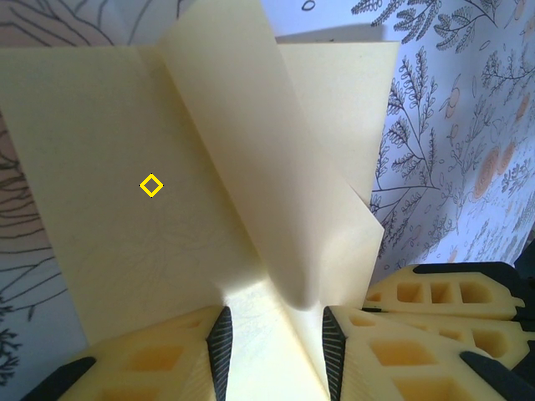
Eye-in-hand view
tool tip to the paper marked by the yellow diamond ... 5.4 cm
